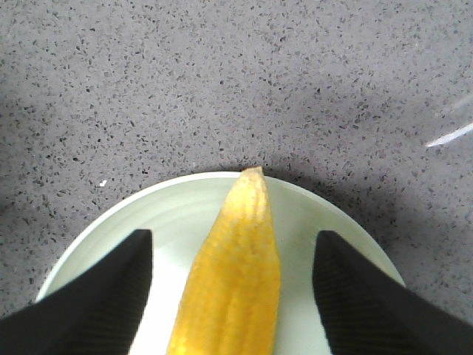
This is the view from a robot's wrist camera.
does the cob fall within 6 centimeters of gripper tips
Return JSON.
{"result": true}

